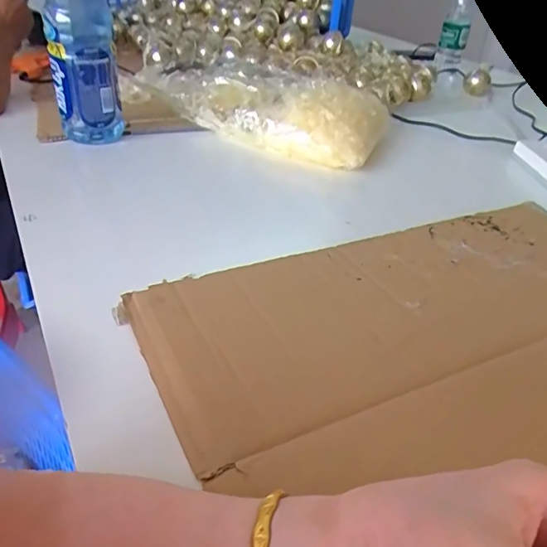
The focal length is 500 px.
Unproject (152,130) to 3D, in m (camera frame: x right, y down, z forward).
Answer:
(-0.192, -0.226, 0.789)

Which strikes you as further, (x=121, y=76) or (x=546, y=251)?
(x=121, y=76)

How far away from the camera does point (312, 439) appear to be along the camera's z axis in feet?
1.068

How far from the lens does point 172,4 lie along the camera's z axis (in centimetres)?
133.7

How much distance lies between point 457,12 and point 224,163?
2.359ft

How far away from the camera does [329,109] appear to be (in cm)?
71.6

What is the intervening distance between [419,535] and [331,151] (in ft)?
1.886

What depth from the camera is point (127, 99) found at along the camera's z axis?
2.972 ft

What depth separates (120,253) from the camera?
1032 millimetres

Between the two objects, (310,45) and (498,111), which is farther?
(310,45)

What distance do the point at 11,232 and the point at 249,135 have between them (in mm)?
525

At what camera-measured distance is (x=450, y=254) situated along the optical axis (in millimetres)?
522

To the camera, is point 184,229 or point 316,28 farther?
point 316,28

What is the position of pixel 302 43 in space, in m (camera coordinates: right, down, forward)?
(0.064, -0.512, 1.112)

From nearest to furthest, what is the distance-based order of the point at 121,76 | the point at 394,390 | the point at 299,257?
the point at 394,390
the point at 299,257
the point at 121,76

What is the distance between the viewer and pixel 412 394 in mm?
362

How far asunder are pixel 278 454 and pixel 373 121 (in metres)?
0.574

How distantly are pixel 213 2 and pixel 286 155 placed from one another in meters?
0.843

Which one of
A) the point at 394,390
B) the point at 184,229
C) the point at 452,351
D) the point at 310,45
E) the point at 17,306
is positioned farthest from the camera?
the point at 17,306

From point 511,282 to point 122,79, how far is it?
0.734 metres

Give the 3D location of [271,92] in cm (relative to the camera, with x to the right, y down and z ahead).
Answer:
(-0.3, -30.2, 83.2)

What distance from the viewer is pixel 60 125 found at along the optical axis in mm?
733

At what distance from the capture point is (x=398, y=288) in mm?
467
